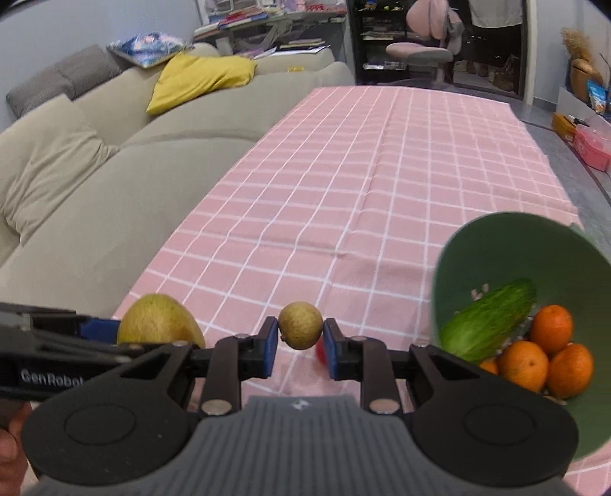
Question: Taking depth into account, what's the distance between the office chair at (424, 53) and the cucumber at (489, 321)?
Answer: About 1.999 meters.

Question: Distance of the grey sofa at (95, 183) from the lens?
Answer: About 0.583 meters.

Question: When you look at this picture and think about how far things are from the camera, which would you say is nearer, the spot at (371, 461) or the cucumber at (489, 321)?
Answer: The spot at (371, 461).

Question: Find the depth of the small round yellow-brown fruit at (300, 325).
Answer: About 0.132 meters.

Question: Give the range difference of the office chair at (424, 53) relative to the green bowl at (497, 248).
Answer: About 1.204 meters.

